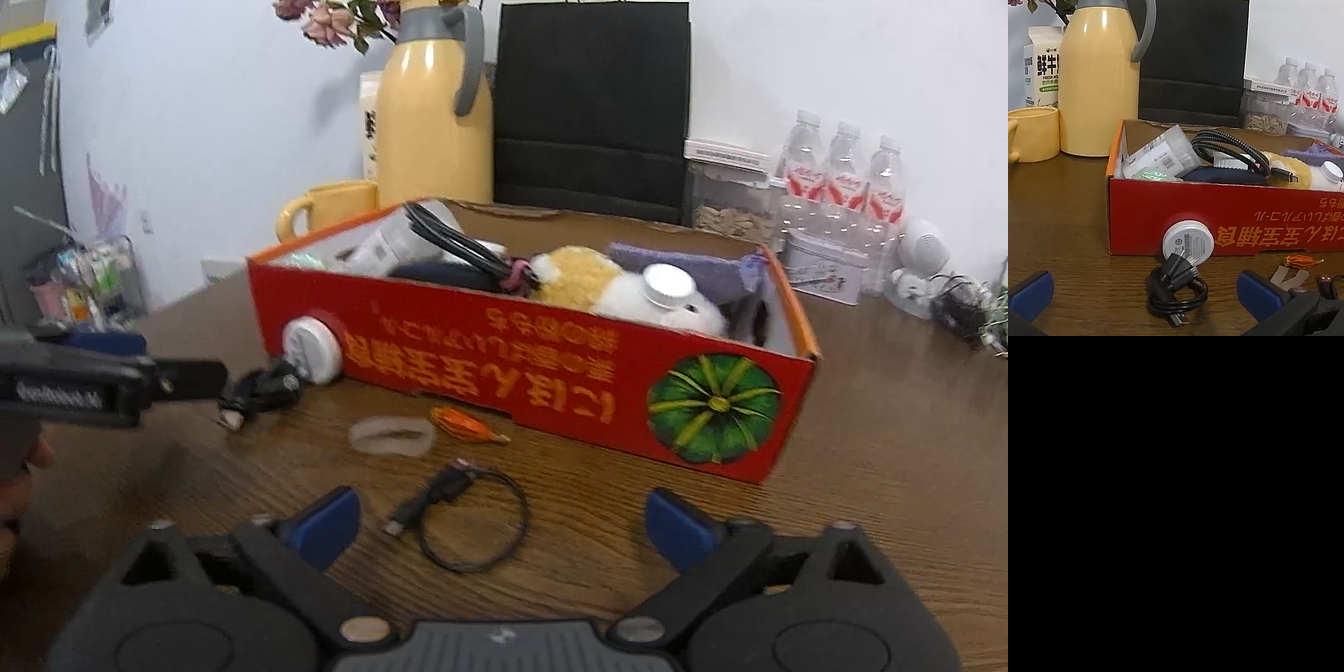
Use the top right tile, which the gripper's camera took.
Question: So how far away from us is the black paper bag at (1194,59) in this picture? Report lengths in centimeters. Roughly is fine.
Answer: 53 cm

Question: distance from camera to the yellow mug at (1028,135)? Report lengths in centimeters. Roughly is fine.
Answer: 41 cm

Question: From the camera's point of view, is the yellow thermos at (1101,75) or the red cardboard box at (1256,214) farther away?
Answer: the yellow thermos

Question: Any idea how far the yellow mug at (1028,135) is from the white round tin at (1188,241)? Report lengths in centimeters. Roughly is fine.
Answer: 32 cm

